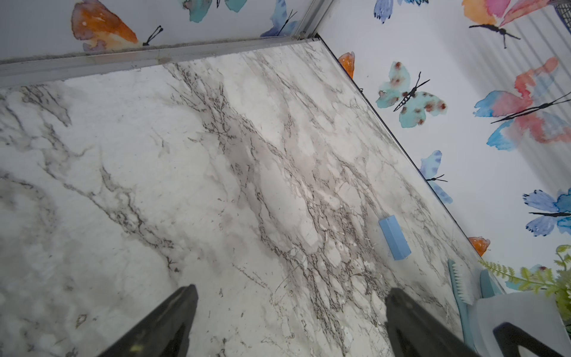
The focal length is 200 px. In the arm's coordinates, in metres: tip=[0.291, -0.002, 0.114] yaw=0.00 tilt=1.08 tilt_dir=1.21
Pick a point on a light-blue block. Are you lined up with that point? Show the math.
Light-blue block: pixel (394, 238)
Going straight down, the gripper lands at: (222, 297)
Offset right in the picture ≈ 0.250 m
Offset up in the picture ≈ 0.076 m
Picture right, in the arm's axes = (cos(yaw), sin(yaw)) = (cos(0.00), sin(0.00)) = (1.000, 0.000)
Picture up, in the arm's axes = (-sin(yaw), cos(yaw)) = (0.000, 1.000)
Move = offset right × picture right + offset up × picture up = 0.250 × (1.000, 0.000) + 0.076 × (0.000, 1.000) = (0.250, 0.076) m
New position = tip + move = (0.291, -0.002) + (0.250, 0.076) = (0.541, 0.074) m
Distance to move = √(0.250² + 0.076²) = 0.261 m
Lined up (within 0.02 m)? 0.261 ≥ 0.02, so no
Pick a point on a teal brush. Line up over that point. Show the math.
Teal brush: pixel (460, 284)
Going straight down, the gripper lands at: (222, 297)
Offset right in the picture ≈ 0.426 m
Offset up in the picture ≈ 0.018 m
Picture right, in the arm's axes = (cos(yaw), sin(yaw)) = (cos(0.00), sin(0.00)) = (1.000, 0.000)
Picture up, in the arm's axes = (-sin(yaw), cos(yaw)) = (0.000, 1.000)
Move = offset right × picture right + offset up × picture up = 0.426 × (1.000, 0.000) + 0.018 × (0.000, 1.000) = (0.426, 0.018) m
New position = tip + move = (0.291, -0.002) + (0.426, 0.018) = (0.717, 0.016) m
Distance to move = √(0.426² + 0.018²) = 0.426 m
Already lined up (within 0.02 m)? 0.426 ≥ 0.02, so no
